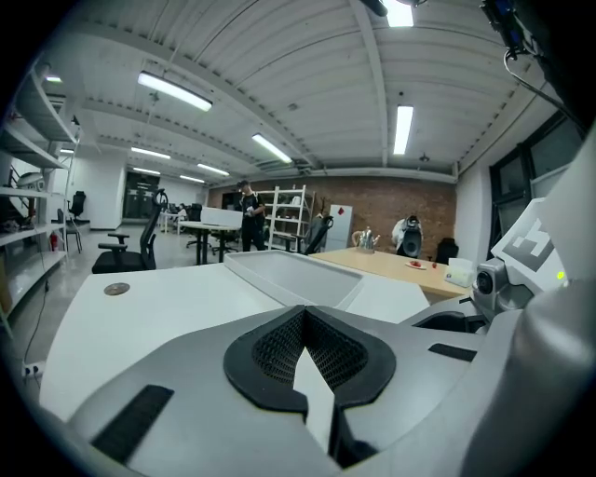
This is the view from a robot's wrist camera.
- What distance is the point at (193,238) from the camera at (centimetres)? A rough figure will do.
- 382 cm.
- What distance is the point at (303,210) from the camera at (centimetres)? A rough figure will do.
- 405 cm.
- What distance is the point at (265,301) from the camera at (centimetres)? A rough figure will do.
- 26 cm.
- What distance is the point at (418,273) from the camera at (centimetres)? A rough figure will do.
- 64 cm.
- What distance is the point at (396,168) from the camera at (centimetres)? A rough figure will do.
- 297 cm.
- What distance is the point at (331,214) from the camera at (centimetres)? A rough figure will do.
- 329 cm.
